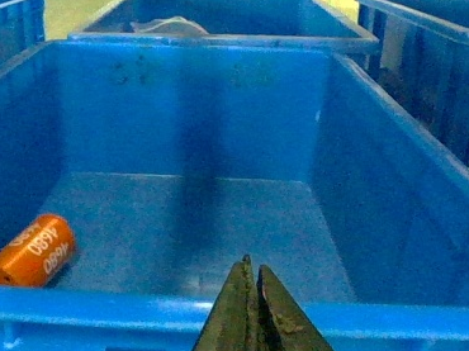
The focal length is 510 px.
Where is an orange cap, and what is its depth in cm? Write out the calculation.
Pixel: (27, 250)
Edge pixels: (12, 241), (47, 282)
Apparent span = sqrt((47 - 12)^2 + (282 - 241)^2) = 54 px
Physical span ≈ 4.5 cm
Depth = focal length * physical span / apparent span = 510 * 4.5 / 54 = 42.5 cm
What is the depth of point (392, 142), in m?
0.35
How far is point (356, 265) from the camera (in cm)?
41.3
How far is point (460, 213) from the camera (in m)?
0.25
